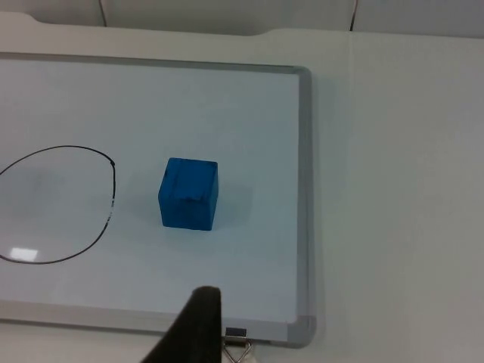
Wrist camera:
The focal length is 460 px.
Operator: Not the length, the width: how wide is the blue cube? Reply in plain English.
Robot: Around 5.8cm across.
Operator: If you measured straight from the blue cube at (190, 193) to the binder clip at (236, 336) with a ruler, what would you get? Reply in plain English.
Robot: Around 13.2cm.
Operator: which one is more distant the binder clip or the white table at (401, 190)
Reply in plain English.
Robot: The white table is more distant.
